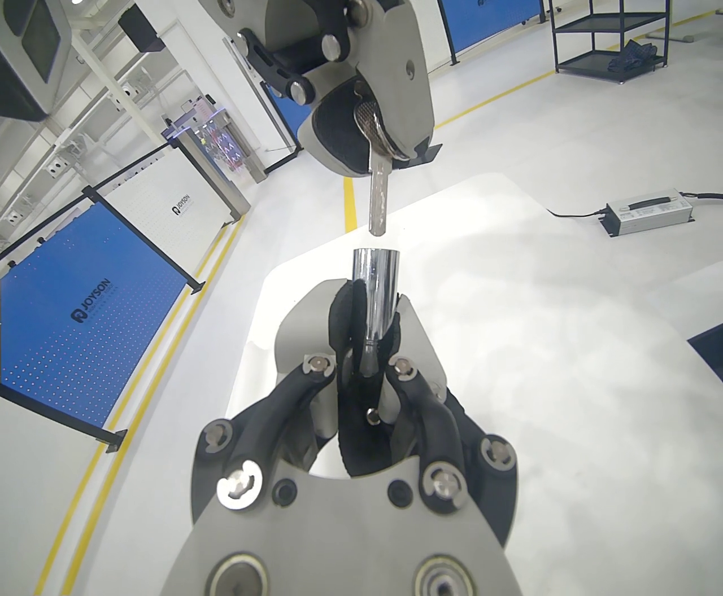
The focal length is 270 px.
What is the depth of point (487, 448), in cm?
7.1
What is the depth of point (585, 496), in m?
0.202
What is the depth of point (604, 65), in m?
1.786
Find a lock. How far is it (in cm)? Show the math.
Pixel: (376, 269)
Edge pixels: (371, 339), (377, 248)
Size in pixels = √((377 - 371)² + (339 - 248)²) = 91 px
Real size ≈ 3.9 cm
Depth = focal length × real size / size in pixels = 270 × 3.9 / 91 = 11.6 cm
